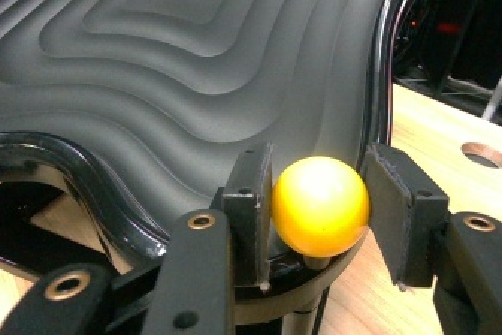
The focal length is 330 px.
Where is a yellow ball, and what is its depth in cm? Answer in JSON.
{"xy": [320, 201], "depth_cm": 8.9}
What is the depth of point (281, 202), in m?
0.092
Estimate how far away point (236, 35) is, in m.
0.190
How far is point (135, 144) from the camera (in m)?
0.157
